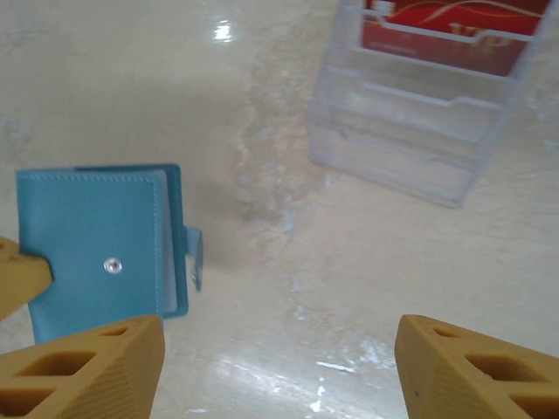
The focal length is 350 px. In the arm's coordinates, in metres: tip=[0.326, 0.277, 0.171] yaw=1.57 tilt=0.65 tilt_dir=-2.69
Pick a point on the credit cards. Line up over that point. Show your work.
Credit cards: at (449, 35)
Going straight down, the gripper lands at: (352, 278)
Gap right in the image ≈ 0.061 m
Gap up in the image ≈ 0.134 m
Image right, in the arm's axes = (cos(yaw), sin(yaw)) = (cos(1.57), sin(1.57)) = (0.001, 1.000)
Image up, in the arm's axes = (-sin(yaw), cos(yaw)) = (-1.000, 0.001)
Move = gap right × image right + gap up × image up = 0.061 × (0.001, 1.000) + 0.134 × (-1.000, 0.001) = (-0.134, 0.061) m
Goal = tip + move = (0.326, 0.277) + (-0.134, 0.061) = (0.192, 0.338) m
Distance to move = √((-0.134)² + 0.061²) = 0.147 m
Lined up before the move (within 0.02 m)? 0.147 ≥ 0.02, so no
